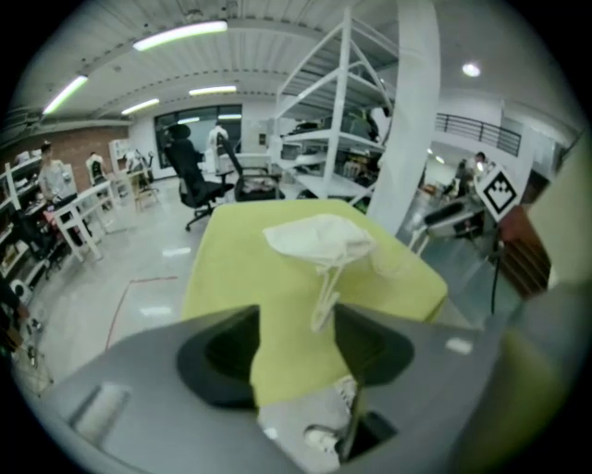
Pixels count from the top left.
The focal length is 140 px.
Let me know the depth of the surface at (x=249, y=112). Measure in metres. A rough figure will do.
3.60 metres
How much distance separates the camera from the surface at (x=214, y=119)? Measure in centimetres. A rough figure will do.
353 centimetres
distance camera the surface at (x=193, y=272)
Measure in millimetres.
257 millimetres
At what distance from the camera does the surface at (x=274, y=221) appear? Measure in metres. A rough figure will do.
0.46 metres
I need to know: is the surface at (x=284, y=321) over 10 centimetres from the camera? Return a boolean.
true
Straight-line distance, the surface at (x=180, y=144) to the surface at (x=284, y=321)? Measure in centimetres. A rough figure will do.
148 centimetres
